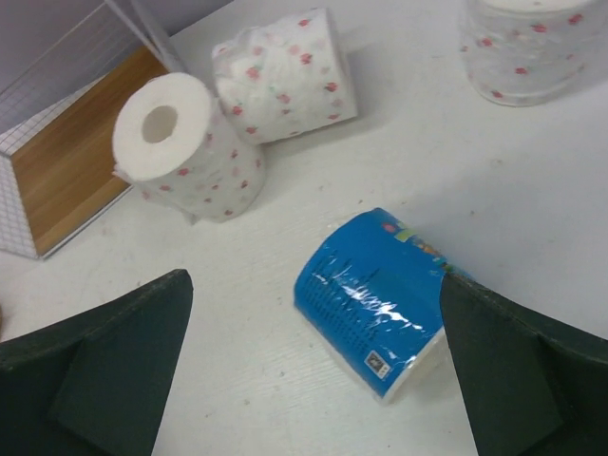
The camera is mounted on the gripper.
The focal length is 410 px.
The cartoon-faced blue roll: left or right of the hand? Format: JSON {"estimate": "right"}
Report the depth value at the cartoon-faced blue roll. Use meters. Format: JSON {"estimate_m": 0.274}
